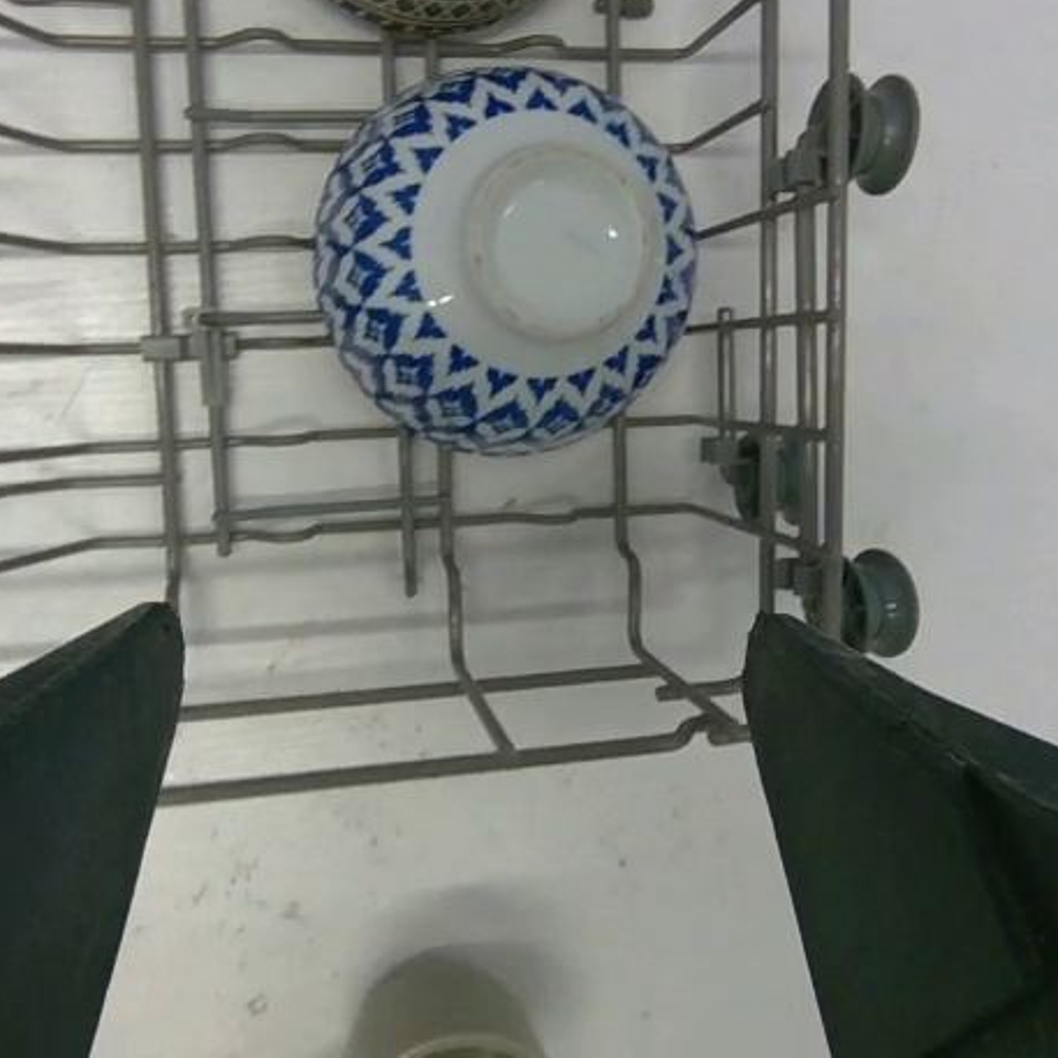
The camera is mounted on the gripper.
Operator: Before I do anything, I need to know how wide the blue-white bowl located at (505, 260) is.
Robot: Approx. 4.1 in.
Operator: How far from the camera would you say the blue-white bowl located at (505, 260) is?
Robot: Approx. 10.0 in.
